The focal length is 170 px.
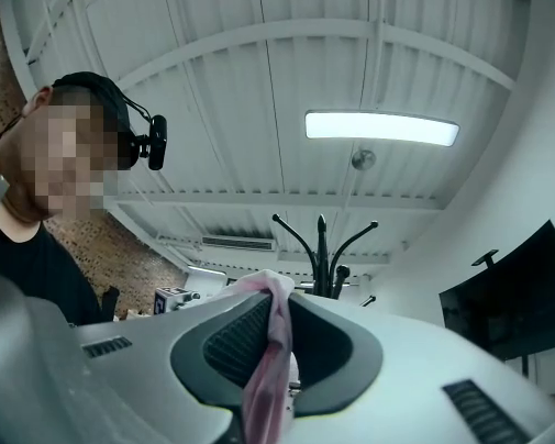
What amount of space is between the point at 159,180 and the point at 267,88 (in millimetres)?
2061

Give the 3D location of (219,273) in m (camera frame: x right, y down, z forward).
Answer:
(-1.462, 1.294, 3.992)

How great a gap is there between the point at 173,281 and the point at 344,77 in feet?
17.40

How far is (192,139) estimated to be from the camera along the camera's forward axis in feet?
5.17

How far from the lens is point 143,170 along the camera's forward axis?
2.03 meters

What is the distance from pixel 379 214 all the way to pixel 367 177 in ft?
2.50

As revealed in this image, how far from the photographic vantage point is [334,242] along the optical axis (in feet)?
9.54

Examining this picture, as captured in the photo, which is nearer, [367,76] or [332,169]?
[367,76]

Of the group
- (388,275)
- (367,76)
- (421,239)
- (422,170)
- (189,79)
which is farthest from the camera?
(388,275)

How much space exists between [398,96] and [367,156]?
0.63 meters

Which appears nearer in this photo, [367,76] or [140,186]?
[367,76]

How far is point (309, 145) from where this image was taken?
1486 millimetres

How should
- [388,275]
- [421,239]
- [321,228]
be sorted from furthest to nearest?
[388,275], [421,239], [321,228]

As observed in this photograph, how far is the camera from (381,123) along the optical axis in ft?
2.71

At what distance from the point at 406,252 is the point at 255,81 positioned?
10.831 feet

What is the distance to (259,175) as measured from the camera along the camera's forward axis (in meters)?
1.90

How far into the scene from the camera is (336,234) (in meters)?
2.68

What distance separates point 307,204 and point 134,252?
3.85 metres

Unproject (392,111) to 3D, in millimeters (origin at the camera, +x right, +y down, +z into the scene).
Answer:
(981, -929, 1040)

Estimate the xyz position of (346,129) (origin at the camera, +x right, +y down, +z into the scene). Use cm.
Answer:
(44.3, -59.3, 91.0)

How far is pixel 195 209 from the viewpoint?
2683 millimetres

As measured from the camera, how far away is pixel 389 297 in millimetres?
2817

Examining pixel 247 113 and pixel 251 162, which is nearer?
pixel 247 113
